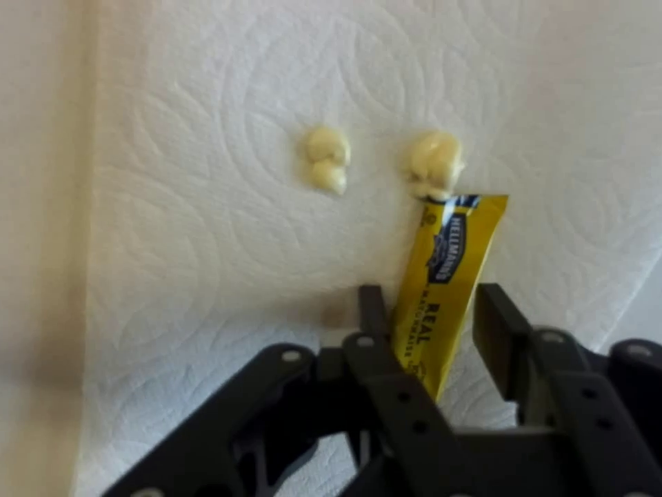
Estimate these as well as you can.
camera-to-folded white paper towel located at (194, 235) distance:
0.14 metres
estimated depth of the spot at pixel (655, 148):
0.14 metres
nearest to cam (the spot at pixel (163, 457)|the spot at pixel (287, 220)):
the spot at pixel (163, 457)
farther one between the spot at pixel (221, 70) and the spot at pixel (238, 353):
the spot at pixel (238, 353)
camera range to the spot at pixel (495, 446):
0.09 metres
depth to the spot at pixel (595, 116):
0.14 metres
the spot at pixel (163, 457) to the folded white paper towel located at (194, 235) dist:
0.07 metres
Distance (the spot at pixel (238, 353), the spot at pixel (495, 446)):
0.09 metres
